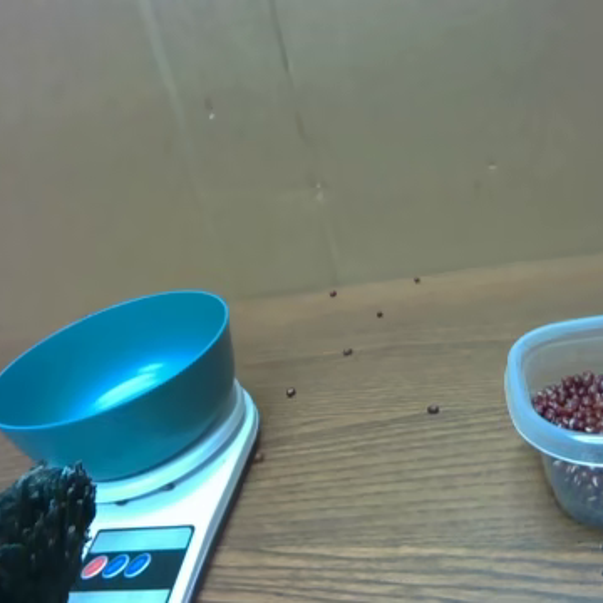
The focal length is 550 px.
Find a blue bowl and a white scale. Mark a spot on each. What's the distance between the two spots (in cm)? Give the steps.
Blue bowl: at (119, 424), depth ~ 31.2 cm
White scale: at (159, 508), depth ~ 34.2 cm
Gap in the image plane ~ 6.1 cm
Depth gap = 34.2 - 31.2 = 3.0 cm
Straight-line distance = sqrt(gap in the image plane**2 + depth gap**2) = sqrt(6.1**2 + 3.0**2) = 6.8 cm
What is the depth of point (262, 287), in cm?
67.6
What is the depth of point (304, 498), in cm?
35.5
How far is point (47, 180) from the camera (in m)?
0.660
